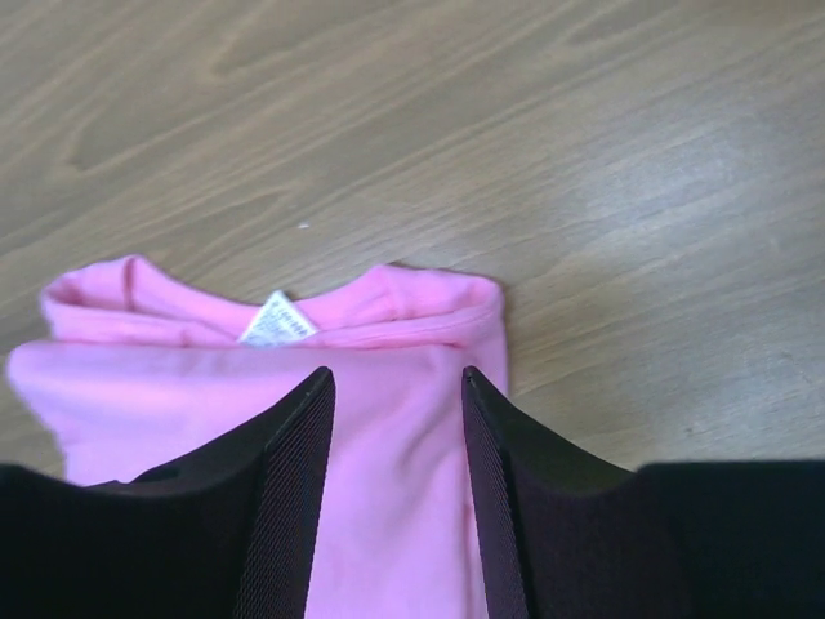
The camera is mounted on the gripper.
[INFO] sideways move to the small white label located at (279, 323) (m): left by 0.06
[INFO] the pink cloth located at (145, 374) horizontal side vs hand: left
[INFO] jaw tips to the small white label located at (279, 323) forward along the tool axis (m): 0.07
